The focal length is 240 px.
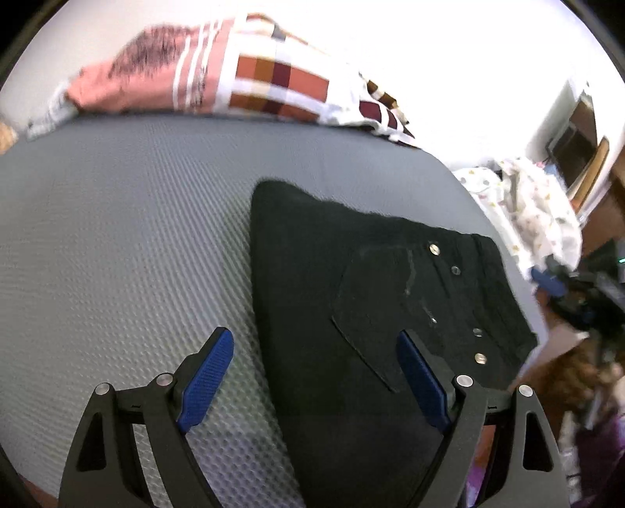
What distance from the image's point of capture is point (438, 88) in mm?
510

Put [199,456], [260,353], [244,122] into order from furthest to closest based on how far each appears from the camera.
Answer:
1. [244,122]
2. [260,353]
3. [199,456]

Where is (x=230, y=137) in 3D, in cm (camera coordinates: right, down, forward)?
(-11.8, -18.1, 29.4)

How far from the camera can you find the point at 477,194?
70.8 centimetres

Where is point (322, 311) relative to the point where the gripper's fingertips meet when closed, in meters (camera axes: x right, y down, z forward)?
(0.005, -0.007, 0.010)

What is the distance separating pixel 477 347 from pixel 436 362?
0.128m

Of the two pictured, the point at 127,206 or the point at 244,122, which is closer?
the point at 127,206

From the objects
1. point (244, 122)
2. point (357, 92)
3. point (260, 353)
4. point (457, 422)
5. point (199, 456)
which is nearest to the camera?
point (457, 422)

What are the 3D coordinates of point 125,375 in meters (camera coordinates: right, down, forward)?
(-0.119, 0.070, 0.105)

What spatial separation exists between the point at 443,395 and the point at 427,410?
11 millimetres

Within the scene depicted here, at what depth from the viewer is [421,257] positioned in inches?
7.62

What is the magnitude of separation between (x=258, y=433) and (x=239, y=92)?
414 mm

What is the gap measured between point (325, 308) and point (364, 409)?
64 mm

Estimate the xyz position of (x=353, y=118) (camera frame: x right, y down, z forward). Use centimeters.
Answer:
(8.2, -29.5, 41.8)

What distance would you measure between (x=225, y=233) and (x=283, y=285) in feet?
0.294

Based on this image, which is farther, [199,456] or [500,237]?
[500,237]

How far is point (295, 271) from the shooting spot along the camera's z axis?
14.4 centimetres

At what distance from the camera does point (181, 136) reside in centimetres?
26.2

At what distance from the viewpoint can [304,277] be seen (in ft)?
0.472

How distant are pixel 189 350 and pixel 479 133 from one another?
3.485 ft

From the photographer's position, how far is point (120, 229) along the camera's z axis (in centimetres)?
15.9

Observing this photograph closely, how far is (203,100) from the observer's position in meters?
0.281

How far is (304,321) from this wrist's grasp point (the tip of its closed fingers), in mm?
8

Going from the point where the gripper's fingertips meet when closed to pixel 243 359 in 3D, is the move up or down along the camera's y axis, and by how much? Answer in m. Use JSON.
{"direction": "down", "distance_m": 0.027}

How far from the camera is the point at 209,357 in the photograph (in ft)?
0.278

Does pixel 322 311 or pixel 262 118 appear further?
pixel 262 118

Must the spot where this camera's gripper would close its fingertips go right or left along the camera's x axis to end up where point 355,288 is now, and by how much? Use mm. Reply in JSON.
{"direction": "right", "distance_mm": 27}
